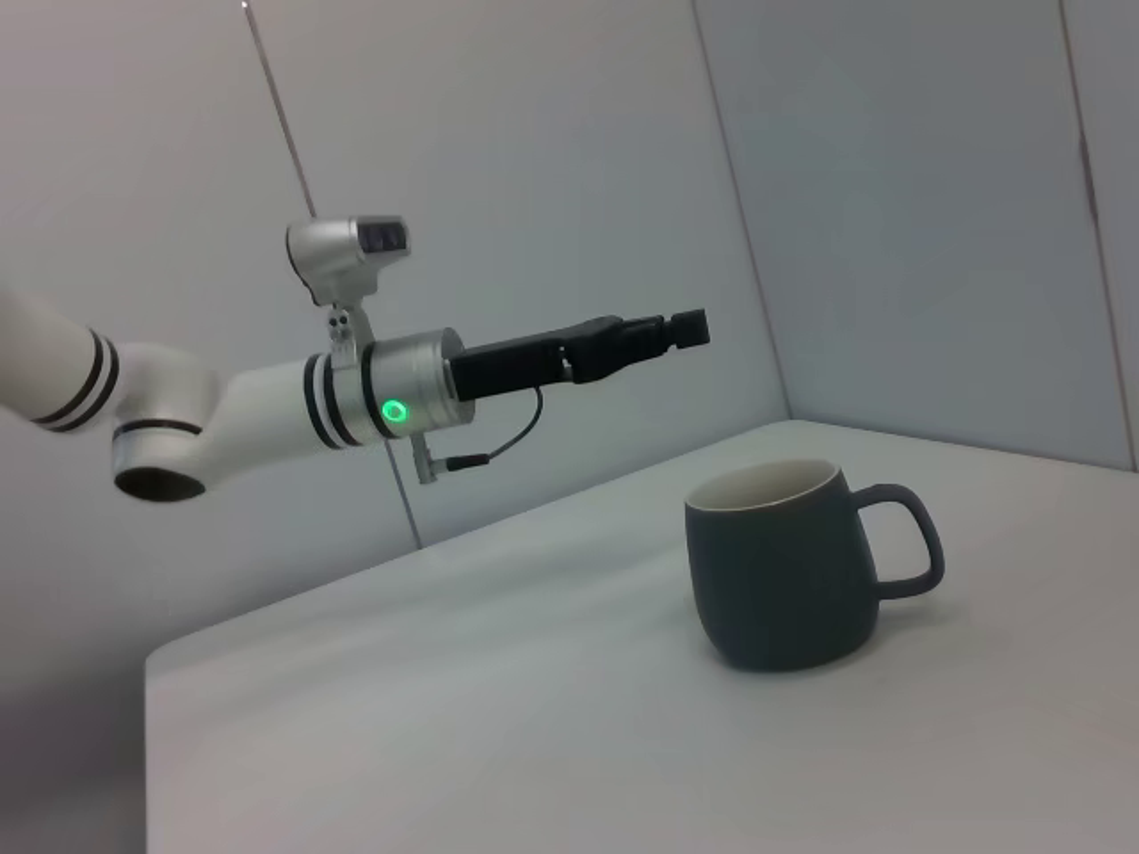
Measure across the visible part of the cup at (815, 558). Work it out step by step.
Actual span ~ 10.4 cm
Edge pixels: (800, 462), (832, 658)
Span in the image = sqrt((832 - 800)**2 + (658 - 462)**2) = 199 px
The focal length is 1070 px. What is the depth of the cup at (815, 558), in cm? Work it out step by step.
Distance from the camera = focal length * actual span / span in the image = 1070 * 10.4 / 199 = 55.9 cm
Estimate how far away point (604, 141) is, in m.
0.944
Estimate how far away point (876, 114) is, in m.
0.783
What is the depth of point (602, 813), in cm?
45.4
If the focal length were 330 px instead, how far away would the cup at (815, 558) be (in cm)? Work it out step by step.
Distance from the camera = focal length * actual span / span in the image = 330 * 10.4 / 199 = 17.2 cm
